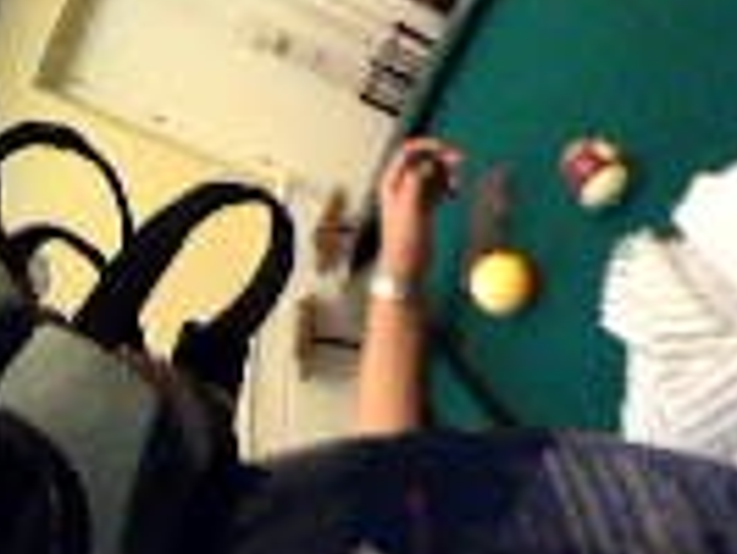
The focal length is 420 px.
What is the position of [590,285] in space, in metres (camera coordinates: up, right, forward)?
(-0.011, 0.189, 0.336)

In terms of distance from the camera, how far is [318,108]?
2641 mm

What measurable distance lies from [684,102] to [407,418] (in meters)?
0.442

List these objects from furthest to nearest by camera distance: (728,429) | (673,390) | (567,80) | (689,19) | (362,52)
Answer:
(362,52) > (567,80) > (689,19) > (673,390) > (728,429)

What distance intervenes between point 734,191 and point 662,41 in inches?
9.04

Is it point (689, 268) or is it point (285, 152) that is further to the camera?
point (285, 152)

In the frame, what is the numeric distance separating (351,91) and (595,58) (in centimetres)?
239.8

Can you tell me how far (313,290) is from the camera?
2697 millimetres

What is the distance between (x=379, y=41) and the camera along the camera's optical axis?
243.4 centimetres

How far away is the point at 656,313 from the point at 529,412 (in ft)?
0.635

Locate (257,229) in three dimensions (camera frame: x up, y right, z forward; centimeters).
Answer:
(19.9, -51.8, 205.3)

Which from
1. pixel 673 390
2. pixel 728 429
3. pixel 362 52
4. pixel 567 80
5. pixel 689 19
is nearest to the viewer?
pixel 728 429

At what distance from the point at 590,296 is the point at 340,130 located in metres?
2.569

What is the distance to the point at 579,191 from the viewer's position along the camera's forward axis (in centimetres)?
32.1

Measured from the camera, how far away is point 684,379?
8.12 inches

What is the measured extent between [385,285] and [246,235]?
1.657m

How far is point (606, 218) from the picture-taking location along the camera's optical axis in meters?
0.331

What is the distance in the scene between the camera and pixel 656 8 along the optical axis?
31.3 cm

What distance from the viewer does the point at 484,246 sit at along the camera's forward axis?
0.517m

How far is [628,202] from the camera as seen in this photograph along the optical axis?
0.307 meters

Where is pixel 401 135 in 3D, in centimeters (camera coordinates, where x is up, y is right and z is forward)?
(31.0, 6.0, 93.8)

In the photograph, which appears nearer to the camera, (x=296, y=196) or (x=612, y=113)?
(x=612, y=113)
